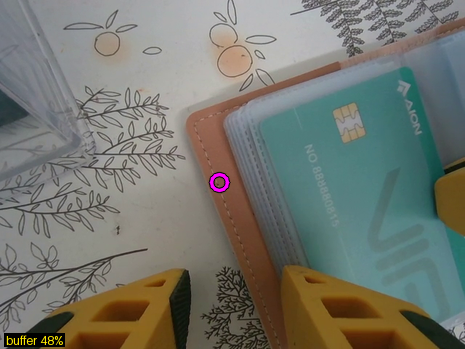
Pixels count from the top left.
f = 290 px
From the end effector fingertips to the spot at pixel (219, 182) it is 0.03 metres.
